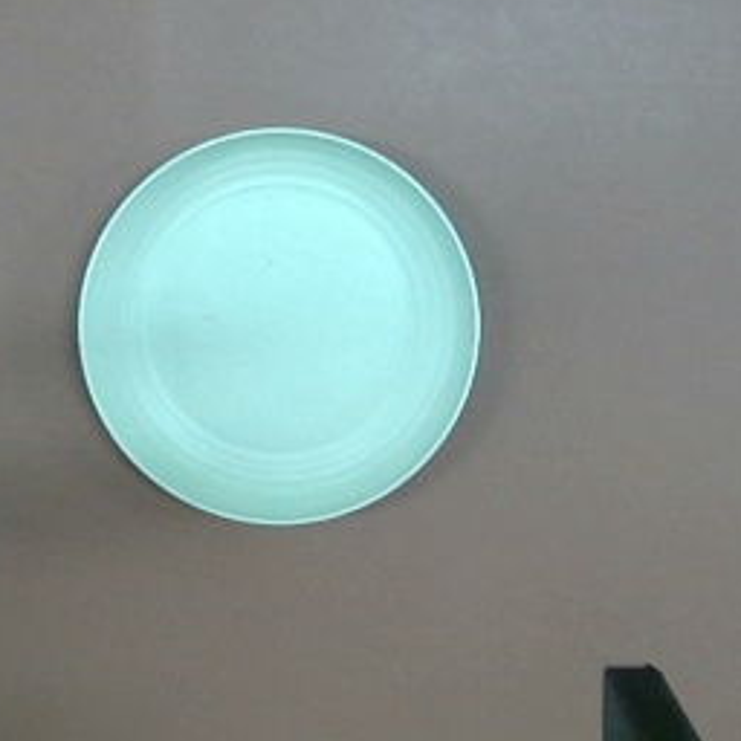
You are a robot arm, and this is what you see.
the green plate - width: 23 centimeters
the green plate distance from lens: 65 centimeters
